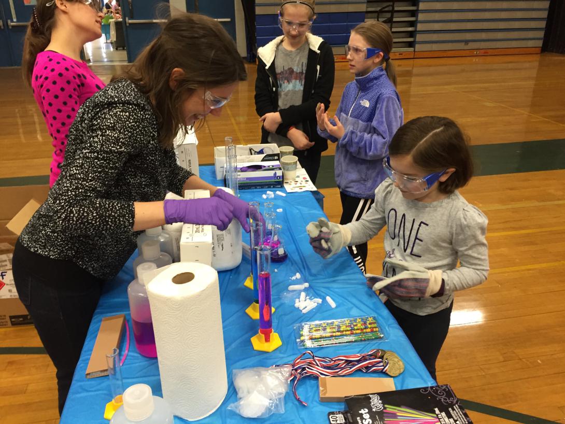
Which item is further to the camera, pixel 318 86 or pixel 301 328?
pixel 318 86

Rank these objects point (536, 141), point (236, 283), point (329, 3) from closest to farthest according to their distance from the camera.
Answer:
point (236, 283) → point (536, 141) → point (329, 3)

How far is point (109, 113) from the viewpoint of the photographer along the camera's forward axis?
1112mm

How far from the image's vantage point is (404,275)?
4.30 ft

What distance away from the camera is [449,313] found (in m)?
1.55

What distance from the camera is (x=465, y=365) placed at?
2154 mm

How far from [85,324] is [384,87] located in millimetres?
1657

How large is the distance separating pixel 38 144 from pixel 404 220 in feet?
16.3

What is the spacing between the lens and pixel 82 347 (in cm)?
133

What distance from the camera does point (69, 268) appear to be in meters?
1.26

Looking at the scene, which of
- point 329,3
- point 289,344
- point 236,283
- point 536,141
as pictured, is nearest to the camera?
point 289,344

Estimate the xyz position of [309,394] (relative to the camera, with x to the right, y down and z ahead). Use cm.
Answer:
(6, 44, 107)

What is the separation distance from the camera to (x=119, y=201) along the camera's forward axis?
117 centimetres

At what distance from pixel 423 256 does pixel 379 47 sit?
120 centimetres

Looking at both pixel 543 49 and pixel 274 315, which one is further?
pixel 543 49

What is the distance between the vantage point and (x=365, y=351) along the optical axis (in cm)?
120

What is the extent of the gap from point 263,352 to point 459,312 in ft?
5.60

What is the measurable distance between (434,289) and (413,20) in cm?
1081

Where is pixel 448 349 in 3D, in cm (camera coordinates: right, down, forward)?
(86, 71, 226)

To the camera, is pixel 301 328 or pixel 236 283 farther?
pixel 236 283

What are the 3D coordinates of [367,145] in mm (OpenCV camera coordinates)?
(405, -316, 2094)

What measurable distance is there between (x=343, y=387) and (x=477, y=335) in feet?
5.18

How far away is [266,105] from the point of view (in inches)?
109
